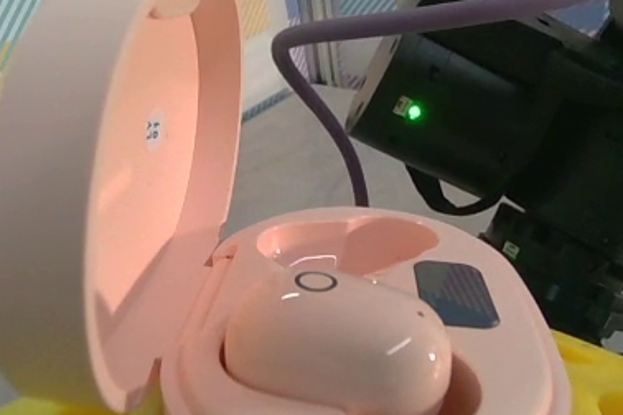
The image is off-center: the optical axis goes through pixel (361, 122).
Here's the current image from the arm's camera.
Q1. Determine the vector, in metres, from the camera's origin to the seated earbud, with components along x right, y up, z backward.
A1. -0.002, -0.019, -0.055

